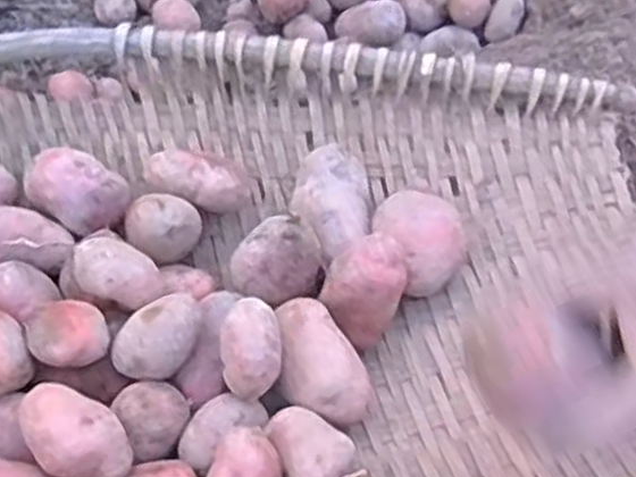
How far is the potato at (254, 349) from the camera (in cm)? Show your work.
Edge pixels: (251, 296), (251, 401)
Actual span ≈ 6.2 cm
Apparent span = 401 - 296 = 105 px
Focal length ≈ 850 px
Depth = focal length × actual span / apparent span = 850 × 6.2 / 105 = 50.2 cm
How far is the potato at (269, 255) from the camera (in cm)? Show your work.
Edge pixels: (228, 265), (322, 265)
Actual span ≈ 5.9 cm
Apparent span = 322 - 228 = 94 px
Depth = focal length × actual span / apparent span = 850 × 5.9 / 94 = 53.4 cm
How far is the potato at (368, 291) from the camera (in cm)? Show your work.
Edge pixels: (330, 314), (401, 248)
Actual span ≈ 6.1 cm
Apparent span = √((401 - 330)² + (314 - 248)²) = 97 px
Depth = focal length × actual span / apparent span = 850 × 6.1 / 97 = 53.5 cm
